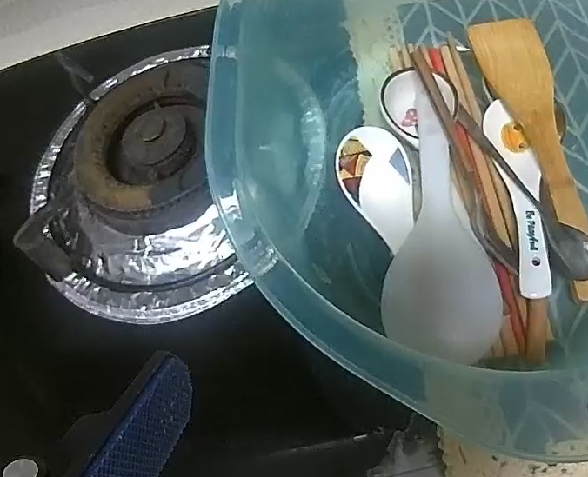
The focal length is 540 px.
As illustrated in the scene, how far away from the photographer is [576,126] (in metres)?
0.328

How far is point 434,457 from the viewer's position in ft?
0.819

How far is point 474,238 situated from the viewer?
0.273 meters

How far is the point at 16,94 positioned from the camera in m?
0.444

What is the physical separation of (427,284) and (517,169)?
0.312 ft

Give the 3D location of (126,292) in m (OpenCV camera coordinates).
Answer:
(-0.105, 0.033, 0.321)

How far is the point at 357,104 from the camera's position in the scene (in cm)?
34.6

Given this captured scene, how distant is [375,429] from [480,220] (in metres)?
0.126

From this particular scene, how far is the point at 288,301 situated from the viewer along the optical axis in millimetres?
175

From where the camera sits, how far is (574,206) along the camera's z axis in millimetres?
274

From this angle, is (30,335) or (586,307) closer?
(586,307)

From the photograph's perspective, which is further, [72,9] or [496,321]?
[72,9]

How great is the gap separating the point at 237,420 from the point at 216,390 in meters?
0.021

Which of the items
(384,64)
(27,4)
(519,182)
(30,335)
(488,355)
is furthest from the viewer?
(27,4)

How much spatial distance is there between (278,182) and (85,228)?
13.3 centimetres

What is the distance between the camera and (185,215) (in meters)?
0.323

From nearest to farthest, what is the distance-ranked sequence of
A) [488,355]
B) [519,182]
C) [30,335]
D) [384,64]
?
[488,355], [519,182], [30,335], [384,64]

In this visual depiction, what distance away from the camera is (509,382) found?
156 millimetres

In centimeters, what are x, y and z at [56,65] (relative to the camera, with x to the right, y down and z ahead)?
(-23.0, -15.4, 45.0)

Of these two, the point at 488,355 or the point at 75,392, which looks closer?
the point at 488,355

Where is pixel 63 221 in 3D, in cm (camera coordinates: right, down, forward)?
(-16.0, -1.0, 34.4)

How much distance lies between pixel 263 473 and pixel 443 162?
0.199 m

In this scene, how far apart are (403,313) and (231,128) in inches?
5.02
